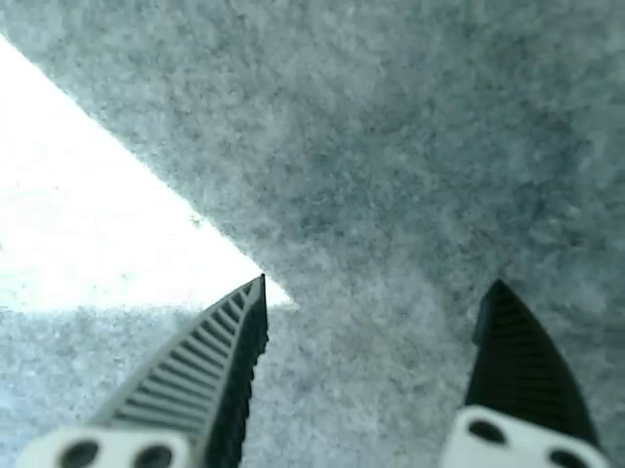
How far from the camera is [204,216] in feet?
0.477

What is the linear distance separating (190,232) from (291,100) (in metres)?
0.054

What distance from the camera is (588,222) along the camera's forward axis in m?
0.138

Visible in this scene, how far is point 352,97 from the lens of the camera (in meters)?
0.135

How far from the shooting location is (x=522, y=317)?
0.349ft

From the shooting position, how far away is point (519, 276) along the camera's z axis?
14.2cm

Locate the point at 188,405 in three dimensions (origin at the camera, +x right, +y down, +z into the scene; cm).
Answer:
(-2.3, 3.2, 8.3)

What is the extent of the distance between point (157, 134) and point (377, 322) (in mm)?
95

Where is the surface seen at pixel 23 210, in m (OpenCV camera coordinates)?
(-0.098, -0.009, 0.151)

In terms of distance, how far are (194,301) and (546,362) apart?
0.108 meters

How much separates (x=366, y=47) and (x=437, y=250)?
0.066 metres

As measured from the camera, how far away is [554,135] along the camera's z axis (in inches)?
5.23

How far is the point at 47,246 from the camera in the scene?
0.152 metres

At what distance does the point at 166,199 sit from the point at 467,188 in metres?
0.097

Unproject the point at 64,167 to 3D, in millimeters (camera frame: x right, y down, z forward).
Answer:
(-82, -23, 146)

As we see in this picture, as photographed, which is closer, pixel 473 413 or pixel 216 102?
pixel 473 413

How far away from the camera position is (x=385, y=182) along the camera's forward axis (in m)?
0.139

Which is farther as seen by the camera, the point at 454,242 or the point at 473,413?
the point at 454,242

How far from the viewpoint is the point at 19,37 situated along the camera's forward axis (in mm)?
140

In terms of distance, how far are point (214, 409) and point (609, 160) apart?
131 millimetres
